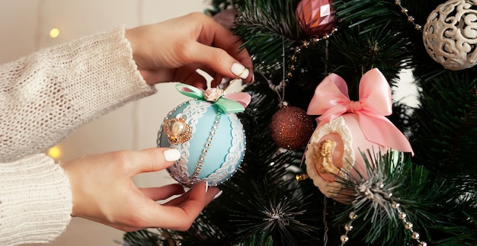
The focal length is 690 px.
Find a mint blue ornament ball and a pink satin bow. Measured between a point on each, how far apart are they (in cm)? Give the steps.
Mint blue ornament ball: at (203, 142), depth: about 72.4 cm
Pink satin bow: at (363, 108), depth: about 68.2 cm
Gap across the image: about 16.6 cm
Depth gap = 72.4 - 68.2 = 4.2 cm
Straight-line distance = sqrt(gap across the image^2 + depth gap^2) = sqrt(16.6^2 + 4.2^2) = 17.1 cm
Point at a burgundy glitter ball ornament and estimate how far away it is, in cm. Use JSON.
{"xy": [291, 127], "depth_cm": 74.5}
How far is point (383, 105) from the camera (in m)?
0.669
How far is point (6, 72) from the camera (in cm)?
84.1
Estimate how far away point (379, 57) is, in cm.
69.6
